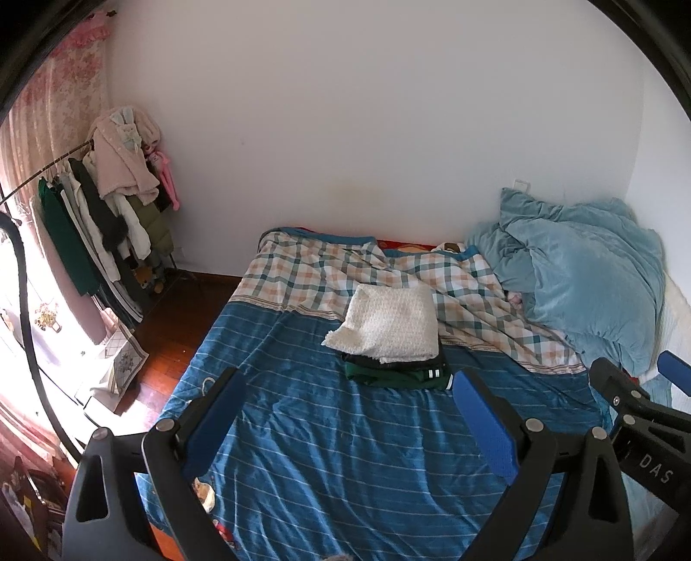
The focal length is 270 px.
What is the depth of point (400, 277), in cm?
118.3
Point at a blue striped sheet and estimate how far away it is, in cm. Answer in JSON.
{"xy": [324, 466], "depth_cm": 56.3}
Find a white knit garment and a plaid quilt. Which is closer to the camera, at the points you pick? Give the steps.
White knit garment: pixel (389, 324), depth: about 78.1 cm
Plaid quilt: pixel (301, 271), depth: about 120.4 cm
Compare the depths: 78.1 < 120.4
Closer: white knit garment
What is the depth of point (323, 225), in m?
1.448
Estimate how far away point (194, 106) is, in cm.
106.2
